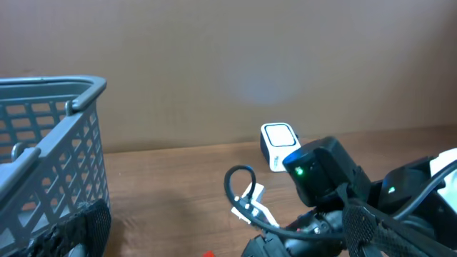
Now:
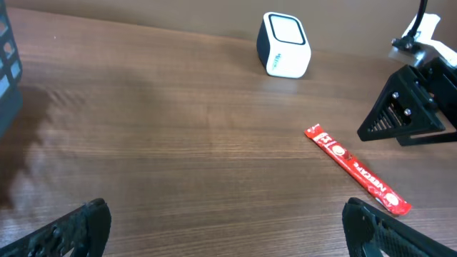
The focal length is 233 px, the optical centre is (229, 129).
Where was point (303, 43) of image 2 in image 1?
[294, 143]
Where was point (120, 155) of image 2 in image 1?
out of view
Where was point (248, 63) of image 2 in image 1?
[256, 164]
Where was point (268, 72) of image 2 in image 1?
[272, 170]
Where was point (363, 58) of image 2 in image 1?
[355, 133]
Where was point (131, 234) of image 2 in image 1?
out of view
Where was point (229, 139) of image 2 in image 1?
[246, 237]
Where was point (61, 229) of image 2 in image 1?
on the gripper
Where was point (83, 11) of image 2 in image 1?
[135, 147]
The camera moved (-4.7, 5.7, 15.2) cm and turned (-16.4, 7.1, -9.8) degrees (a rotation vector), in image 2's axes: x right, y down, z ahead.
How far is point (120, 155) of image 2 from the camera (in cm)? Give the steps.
In image 1: out of view, so can't triangulate
Depth by eye ≈ 25.6 cm
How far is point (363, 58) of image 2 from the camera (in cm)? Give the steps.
In image 1: (355, 133)
Lens distortion: small
Corrected for the turn = (355, 133) rotated by (16.4, -7.1, 9.8) degrees = (325, 85)
Parallax in x = 325 - 363 = -38 px
Pixels from centre = 325 - 229 = 96 px
Depth = (focal length · move right - pixels from centre · move ahead) / parallax = (233 · (-4.7) - 96 · 15.2) / (-38) = (-1095.1 - 1459.2) / (-38) = -2554.3 / (-38) = 67.2 cm
